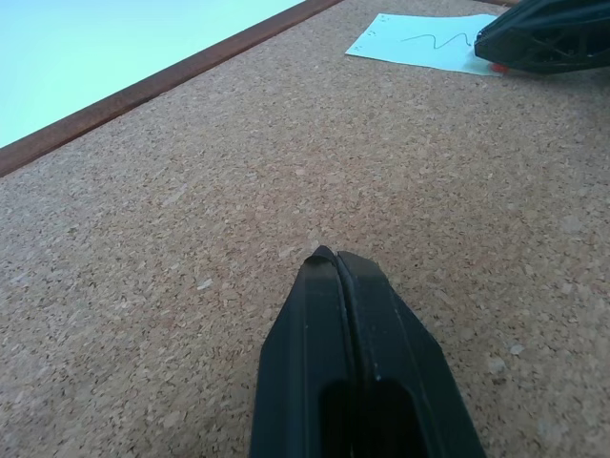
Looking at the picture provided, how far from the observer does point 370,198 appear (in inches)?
4.95

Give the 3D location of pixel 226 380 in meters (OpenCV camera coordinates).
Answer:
(-0.019, 0.036, 0.091)

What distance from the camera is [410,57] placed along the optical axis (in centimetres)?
18.6

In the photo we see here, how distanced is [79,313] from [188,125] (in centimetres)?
9.2

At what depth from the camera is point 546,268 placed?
0.103 meters

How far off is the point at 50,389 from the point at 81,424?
14 millimetres

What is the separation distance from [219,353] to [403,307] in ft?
0.158

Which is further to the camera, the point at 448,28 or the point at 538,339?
the point at 448,28

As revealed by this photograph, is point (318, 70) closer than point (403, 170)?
No

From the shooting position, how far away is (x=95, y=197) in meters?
0.140

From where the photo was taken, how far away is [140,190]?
14.0cm

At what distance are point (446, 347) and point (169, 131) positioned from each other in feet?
0.455

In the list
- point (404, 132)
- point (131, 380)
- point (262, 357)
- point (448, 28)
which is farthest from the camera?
point (448, 28)

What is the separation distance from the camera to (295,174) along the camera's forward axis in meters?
0.137

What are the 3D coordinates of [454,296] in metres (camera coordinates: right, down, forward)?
(0.040, 0.017, 0.100)

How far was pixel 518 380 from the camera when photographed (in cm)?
8.5

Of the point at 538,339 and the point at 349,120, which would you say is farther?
the point at 349,120

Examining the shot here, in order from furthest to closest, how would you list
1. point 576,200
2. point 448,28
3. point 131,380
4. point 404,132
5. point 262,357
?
point 448,28
point 404,132
point 576,200
point 131,380
point 262,357

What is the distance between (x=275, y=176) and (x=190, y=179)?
33 mm

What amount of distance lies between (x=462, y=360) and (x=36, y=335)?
0.372ft

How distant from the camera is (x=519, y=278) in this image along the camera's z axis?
10.2 cm

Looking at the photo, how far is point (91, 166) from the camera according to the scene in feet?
0.500

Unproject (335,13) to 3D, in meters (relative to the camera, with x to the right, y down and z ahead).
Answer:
(0.019, -0.136, 0.231)
